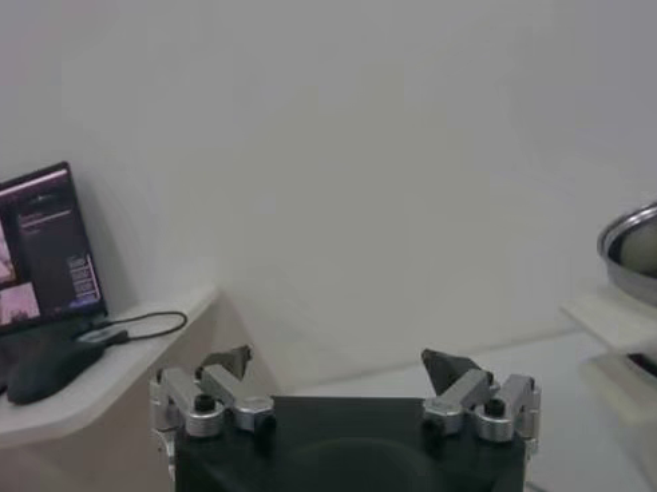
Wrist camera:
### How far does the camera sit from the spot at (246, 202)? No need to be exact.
69 cm

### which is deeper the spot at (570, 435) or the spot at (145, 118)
the spot at (145, 118)

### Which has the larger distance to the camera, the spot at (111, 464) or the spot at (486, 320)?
the spot at (111, 464)

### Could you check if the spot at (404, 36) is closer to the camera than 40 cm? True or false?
false

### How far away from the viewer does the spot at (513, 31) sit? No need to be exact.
59 cm

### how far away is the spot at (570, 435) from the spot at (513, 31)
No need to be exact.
51 cm

